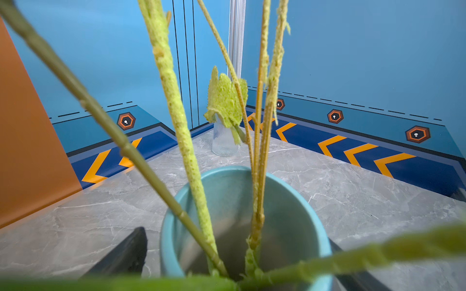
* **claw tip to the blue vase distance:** 3.8 cm
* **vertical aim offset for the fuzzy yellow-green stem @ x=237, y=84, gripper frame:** up by 7.2 cm
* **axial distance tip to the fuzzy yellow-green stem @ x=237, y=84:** 4.8 cm
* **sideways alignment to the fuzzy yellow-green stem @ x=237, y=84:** right by 0.8 cm
